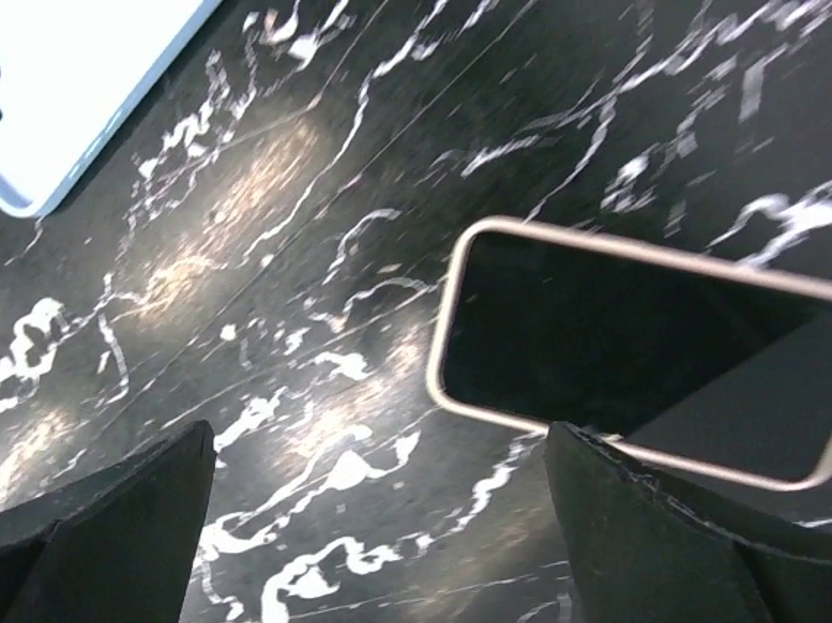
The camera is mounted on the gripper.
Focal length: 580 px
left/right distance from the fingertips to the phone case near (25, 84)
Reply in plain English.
Estimate: 14.8 centimetres left.
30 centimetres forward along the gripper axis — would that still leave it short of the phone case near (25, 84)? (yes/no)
no
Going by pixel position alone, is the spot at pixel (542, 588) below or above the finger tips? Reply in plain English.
The spot at pixel (542, 588) appears below the finger tips in the image.
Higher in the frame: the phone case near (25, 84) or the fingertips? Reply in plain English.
The phone case near (25, 84) is higher in the frame.
